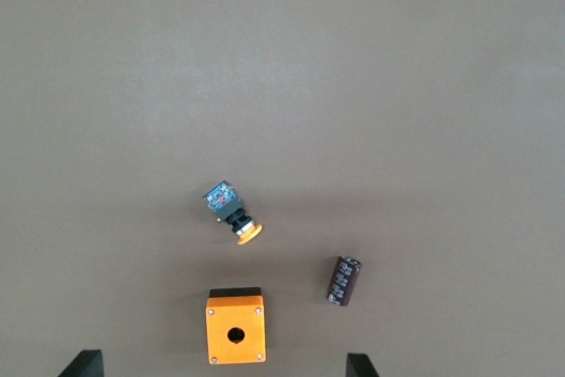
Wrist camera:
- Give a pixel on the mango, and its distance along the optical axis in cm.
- No mango visible.
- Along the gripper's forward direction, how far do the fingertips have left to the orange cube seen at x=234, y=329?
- 35.7 cm.
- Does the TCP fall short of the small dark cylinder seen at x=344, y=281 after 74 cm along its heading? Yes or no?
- No.
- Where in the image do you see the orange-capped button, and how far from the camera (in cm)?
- x=233, y=215, 52.1 cm
